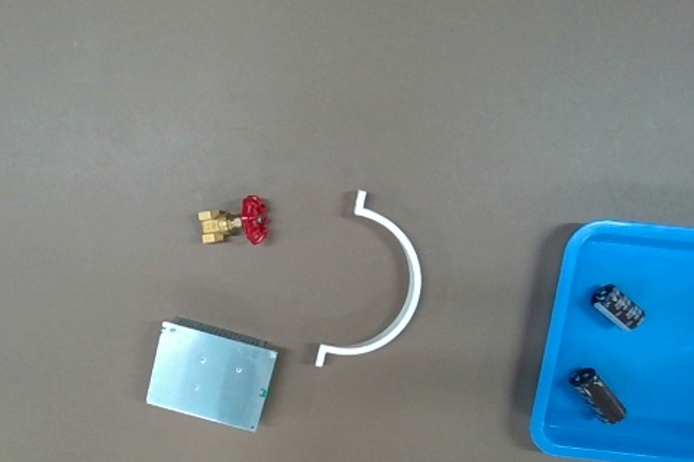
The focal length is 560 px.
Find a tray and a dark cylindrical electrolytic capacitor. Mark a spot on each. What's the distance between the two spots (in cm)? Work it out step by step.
Tray: at (661, 367), depth ≈ 62.4 cm
Dark cylindrical electrolytic capacitor: at (590, 385), depth ≈ 60.7 cm
Gap in the image plane ≈ 9.2 cm
Depth gap = 62.4 - 60.7 = 1.7 cm
Total distance = sqrt(gap in the image plane^2 + depth gap^2) = sqrt(9.2^2 + 1.7^2) = 9.4 cm
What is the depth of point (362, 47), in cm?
58.3
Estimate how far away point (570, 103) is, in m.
0.581
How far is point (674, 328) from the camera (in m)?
0.614
